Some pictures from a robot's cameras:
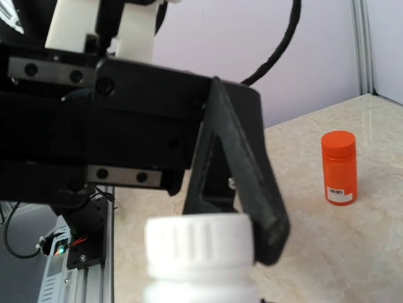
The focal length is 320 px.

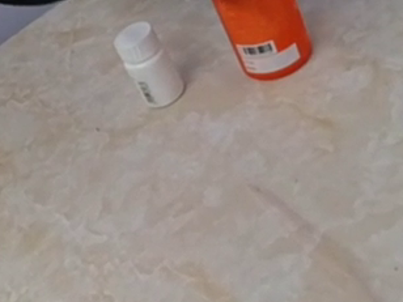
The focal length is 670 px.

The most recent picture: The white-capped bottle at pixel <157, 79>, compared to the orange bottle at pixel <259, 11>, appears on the left side in the image.
